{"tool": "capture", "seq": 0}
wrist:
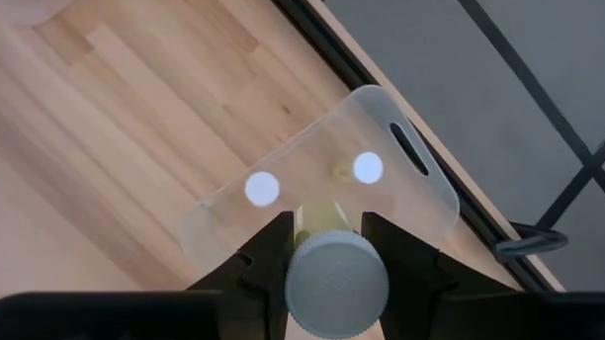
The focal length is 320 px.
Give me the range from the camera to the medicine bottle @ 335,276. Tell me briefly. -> It's roughly 77 millimetres from the lens.
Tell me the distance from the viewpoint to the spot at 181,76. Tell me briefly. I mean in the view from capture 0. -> About 300 millimetres.
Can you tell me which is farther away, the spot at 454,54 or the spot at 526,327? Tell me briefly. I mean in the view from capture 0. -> The more distant is the spot at 454,54.
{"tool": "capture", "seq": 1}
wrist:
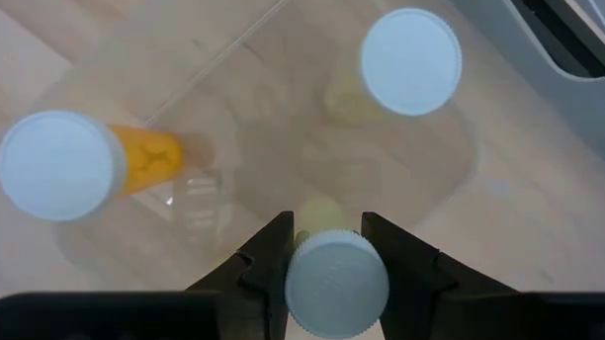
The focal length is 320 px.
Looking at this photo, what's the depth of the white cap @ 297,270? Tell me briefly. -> It's 77 millimetres away.
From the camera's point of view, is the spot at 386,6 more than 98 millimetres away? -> Yep.
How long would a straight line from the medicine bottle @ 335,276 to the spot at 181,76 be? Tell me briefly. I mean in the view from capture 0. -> 279 millimetres or so.
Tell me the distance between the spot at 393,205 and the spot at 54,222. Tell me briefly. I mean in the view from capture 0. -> Somewhere around 323 millimetres.
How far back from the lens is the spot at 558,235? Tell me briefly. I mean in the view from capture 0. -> Maybe 356 millimetres.
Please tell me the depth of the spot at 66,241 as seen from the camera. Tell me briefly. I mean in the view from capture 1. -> Estimated at 142 millimetres.
